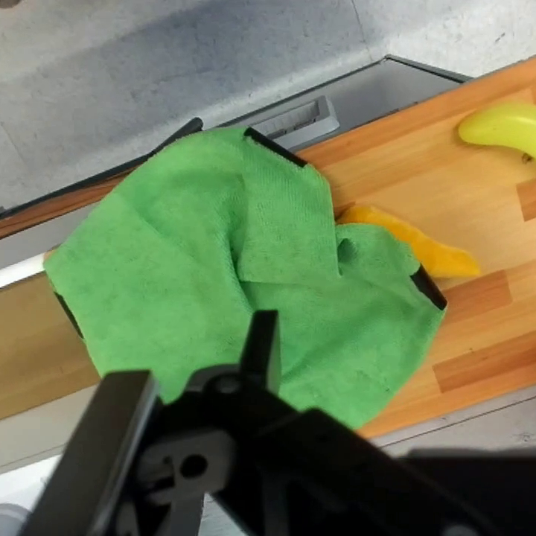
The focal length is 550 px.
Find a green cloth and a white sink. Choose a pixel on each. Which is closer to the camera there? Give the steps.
Green cloth: pixel (182, 261), depth ≈ 40.0 cm
White sink: pixel (4, 446), depth ≈ 52.0 cm
Depths: 40.0 < 52.0
Closer to the camera: green cloth
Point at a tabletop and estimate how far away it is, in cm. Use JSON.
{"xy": [524, 238], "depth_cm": 40.6}
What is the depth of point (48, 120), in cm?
90.9
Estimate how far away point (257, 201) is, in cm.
36.8
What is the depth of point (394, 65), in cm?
73.5
